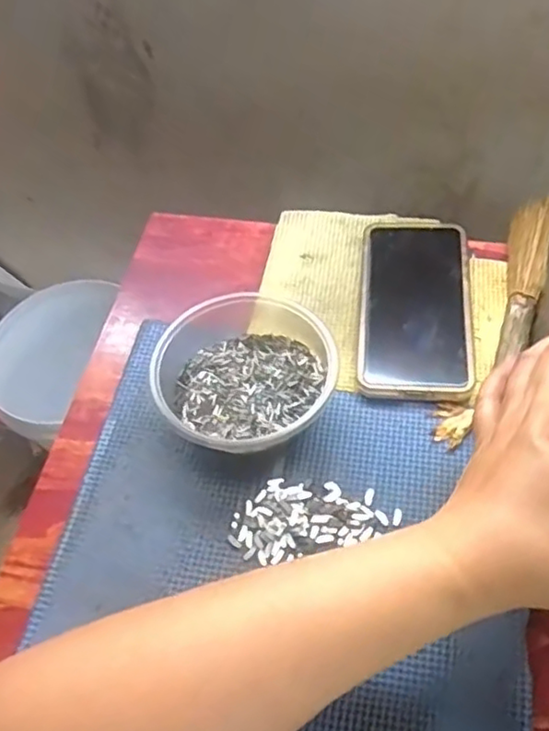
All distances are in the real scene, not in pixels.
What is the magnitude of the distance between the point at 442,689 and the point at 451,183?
501 mm

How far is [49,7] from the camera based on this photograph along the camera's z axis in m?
0.719

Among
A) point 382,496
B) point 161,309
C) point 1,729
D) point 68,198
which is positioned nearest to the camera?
point 1,729

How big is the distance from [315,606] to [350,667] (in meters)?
0.031

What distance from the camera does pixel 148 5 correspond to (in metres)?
0.660

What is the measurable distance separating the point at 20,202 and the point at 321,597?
0.947 m

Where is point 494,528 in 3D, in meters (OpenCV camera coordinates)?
(0.091, 0.068, 0.262)

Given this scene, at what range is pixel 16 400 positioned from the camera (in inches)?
42.80

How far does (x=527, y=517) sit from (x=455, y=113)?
1.514ft

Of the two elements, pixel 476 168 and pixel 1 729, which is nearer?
pixel 1 729

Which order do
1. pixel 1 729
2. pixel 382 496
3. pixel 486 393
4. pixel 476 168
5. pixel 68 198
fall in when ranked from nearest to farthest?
pixel 1 729 → pixel 486 393 → pixel 382 496 → pixel 476 168 → pixel 68 198

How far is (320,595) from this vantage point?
0.261 metres

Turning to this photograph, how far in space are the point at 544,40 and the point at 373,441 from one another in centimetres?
36.2

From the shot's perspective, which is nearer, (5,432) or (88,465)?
(88,465)

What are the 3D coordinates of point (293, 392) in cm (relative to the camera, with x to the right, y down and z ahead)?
(1.2, 1.8, 40.6)

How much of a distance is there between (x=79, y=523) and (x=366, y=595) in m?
0.211

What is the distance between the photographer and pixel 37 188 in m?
1.002

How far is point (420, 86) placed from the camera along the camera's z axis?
60.8cm

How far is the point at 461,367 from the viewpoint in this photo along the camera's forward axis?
0.427 meters

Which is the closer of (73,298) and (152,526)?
(152,526)

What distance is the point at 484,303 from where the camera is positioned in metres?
0.473

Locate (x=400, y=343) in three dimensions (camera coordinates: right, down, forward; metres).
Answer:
(0.086, -0.014, 0.442)

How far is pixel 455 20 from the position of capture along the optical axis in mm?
553
